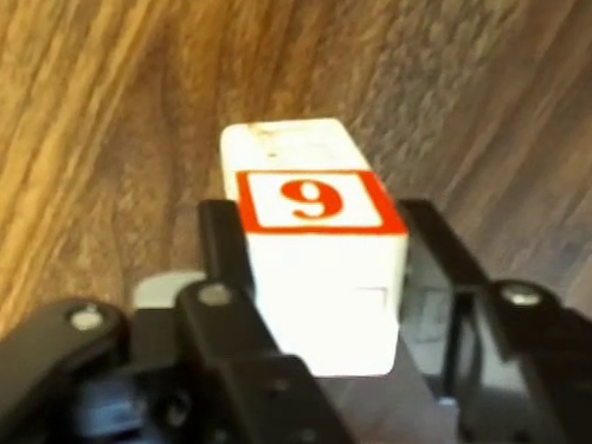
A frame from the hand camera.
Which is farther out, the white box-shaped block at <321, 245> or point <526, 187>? Point <526, 187>
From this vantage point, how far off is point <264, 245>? 15.6 centimeters
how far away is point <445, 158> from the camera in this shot 22.3 centimeters
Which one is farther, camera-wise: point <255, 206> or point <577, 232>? Point <577, 232>
